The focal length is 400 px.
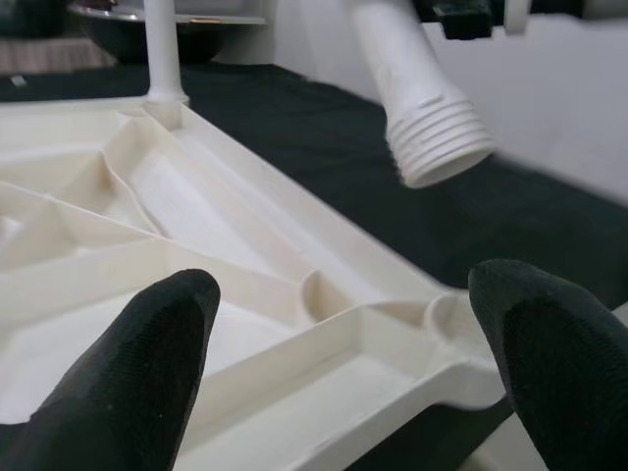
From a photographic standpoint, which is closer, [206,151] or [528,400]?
[528,400]

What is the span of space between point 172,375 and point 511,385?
0.219 ft

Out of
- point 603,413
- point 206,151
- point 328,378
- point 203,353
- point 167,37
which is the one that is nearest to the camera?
point 603,413

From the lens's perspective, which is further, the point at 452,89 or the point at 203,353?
the point at 452,89

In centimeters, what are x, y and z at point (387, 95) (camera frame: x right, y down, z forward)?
(3.6, -7.4, 21.5)

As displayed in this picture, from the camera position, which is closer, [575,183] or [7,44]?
[575,183]

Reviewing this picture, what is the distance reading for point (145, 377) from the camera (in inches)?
2.53

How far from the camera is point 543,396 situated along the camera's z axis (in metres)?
0.074

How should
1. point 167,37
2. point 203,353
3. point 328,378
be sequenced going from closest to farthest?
point 203,353 < point 328,378 < point 167,37

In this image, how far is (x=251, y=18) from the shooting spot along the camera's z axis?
0.900 meters

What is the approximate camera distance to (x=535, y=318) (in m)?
0.077

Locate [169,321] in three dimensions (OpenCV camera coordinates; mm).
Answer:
(-28, 16, 73)

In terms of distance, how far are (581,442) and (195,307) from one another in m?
0.074

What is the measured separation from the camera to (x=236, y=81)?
0.795 m

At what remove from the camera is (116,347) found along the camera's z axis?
0.064 metres

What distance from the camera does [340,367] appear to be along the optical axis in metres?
0.177

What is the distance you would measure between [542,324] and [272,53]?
3.099ft

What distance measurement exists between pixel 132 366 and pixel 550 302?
0.074 metres

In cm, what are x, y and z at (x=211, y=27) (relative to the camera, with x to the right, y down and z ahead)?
(-24.0, -45.8, 88.8)

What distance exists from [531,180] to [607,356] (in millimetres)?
507

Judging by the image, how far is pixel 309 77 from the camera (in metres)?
0.863

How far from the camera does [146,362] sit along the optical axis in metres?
0.065
